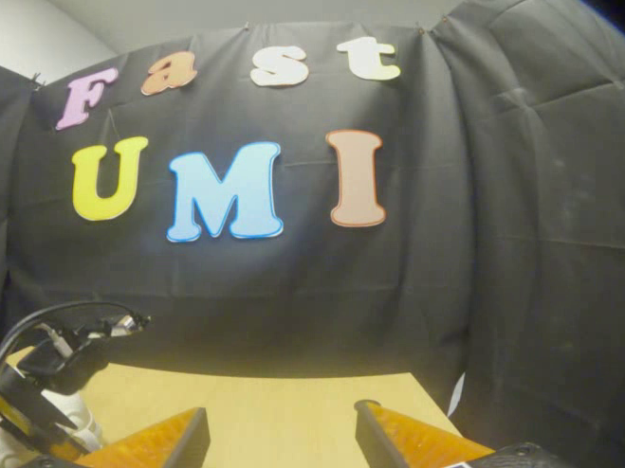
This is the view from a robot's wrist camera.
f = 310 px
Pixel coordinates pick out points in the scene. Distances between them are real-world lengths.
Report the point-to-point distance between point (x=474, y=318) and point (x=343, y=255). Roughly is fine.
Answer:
44 centimeters
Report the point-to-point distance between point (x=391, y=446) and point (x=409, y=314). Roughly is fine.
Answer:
76 centimeters
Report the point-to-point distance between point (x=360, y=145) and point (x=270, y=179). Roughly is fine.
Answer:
29 centimeters
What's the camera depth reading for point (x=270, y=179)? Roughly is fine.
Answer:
85 centimeters
